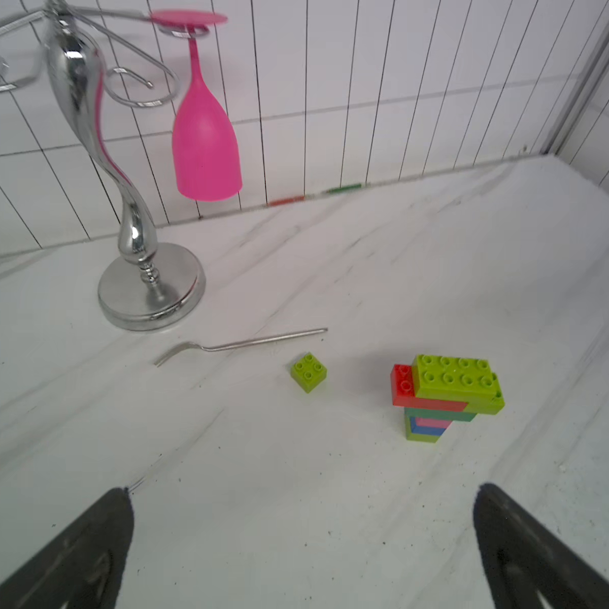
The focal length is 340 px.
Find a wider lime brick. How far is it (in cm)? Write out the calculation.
Position in the image: (458, 379)
Edges: (413, 380), (500, 388)
Size in the image = √((500 − 413)² + (388 − 380)²) = 87 px
Actual size ≈ 7.7 cm
Distance = focal length × actual size ÷ size in the image = 340 × 7.7 ÷ 87 = 30.1 cm
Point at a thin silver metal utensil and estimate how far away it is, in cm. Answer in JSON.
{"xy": [180, 347], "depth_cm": 44.1}
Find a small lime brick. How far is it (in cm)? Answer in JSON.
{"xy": [309, 371], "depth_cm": 40.4}
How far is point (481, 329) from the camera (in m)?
0.478
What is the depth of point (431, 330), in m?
0.473
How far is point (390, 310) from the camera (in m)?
0.493
